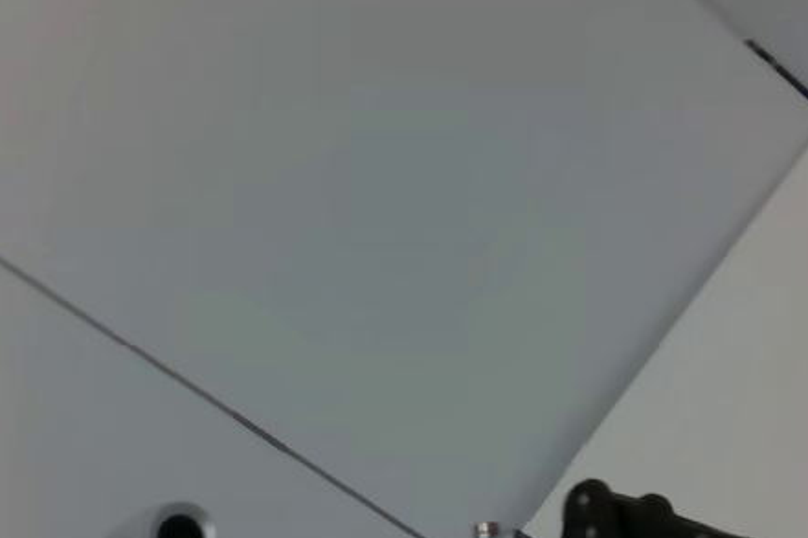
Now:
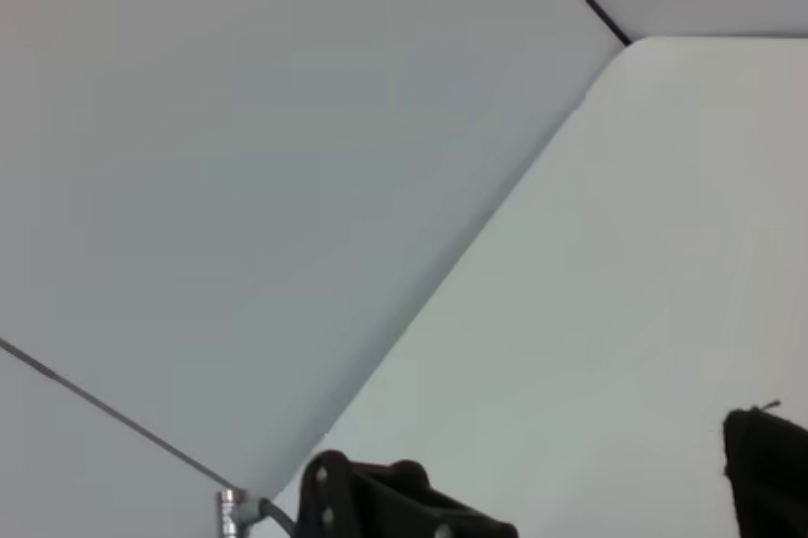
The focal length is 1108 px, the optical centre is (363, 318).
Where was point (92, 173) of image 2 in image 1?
[320, 268]
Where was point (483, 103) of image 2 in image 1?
[686, 184]
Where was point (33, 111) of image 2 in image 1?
[269, 216]
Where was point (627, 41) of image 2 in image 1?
out of view
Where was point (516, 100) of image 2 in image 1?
[720, 179]
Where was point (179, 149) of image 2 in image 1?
[395, 243]
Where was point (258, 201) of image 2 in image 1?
[468, 287]
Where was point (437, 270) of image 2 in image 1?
[647, 347]
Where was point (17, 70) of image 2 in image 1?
[255, 182]
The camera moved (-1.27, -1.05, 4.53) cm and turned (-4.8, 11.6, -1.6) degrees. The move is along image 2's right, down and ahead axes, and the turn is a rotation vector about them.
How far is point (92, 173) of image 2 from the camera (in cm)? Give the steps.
Match in image 1: (320, 268)
Lens distortion: small
Without the rotation = (320, 268) rotated by (4.8, -11.6, 1.6) degrees = (92, 167)
Parallax in y = 167 - 173 = -6 px, too small to triangulate
Depth by eye ≈ 64.2 cm
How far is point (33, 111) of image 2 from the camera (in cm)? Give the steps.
Match in image 1: (269, 216)
Lens distortion: small
Without the rotation = (269, 216) rotated by (4.8, -11.6, 1.6) degrees = (38, 109)
Parallax in x = 38 - 33 = 5 px, too small to triangulate
Depth by eye ≈ 62.1 cm
